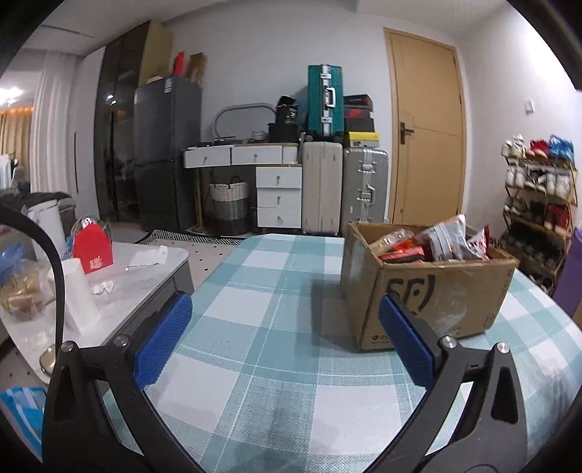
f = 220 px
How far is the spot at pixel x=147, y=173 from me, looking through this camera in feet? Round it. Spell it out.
seven feet
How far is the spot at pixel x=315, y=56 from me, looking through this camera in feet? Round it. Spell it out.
six feet
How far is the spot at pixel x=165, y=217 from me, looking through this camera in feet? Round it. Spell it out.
seven feet
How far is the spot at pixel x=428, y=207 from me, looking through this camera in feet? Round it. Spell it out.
eight feet
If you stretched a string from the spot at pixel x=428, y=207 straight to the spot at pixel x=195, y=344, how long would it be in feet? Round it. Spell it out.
nine feet
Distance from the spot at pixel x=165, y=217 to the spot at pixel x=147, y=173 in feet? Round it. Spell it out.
two feet
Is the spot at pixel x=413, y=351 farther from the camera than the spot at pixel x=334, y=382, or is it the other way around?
the spot at pixel x=334, y=382
